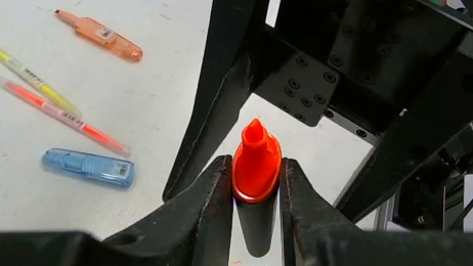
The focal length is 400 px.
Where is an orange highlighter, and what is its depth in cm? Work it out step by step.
Position in the image: (89, 29)
Endpoints: (55, 11), (141, 56)
Size in the image = √((141 - 55)² + (56 - 11)²) = 97 px
True size ≈ 11.8 cm
Distance = focal length × true size / size in the image = 400 × 11.8 / 97 = 48.7 cm
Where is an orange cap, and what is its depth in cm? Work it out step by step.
Position in the image: (257, 159)
Endpoints: (235, 158), (279, 165)
Size in the image = √((279 - 235)² + (165 - 158)²) = 45 px
True size ≈ 1.5 cm
Distance = focal length × true size / size in the image = 400 × 1.5 / 45 = 13.3 cm
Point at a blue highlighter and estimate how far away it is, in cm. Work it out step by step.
Position in the image: (93, 167)
Endpoints: (44, 154), (133, 176)
Size in the image = √((133 - 44)² + (176 - 154)²) = 92 px
True size ≈ 8.6 cm
Distance = focal length × true size / size in the image = 400 × 8.6 / 92 = 37.4 cm
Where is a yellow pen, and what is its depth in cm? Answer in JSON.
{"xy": [14, 64], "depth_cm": 42.9}
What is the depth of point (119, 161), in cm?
40.5
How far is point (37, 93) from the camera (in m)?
0.427
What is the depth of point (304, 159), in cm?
51.2
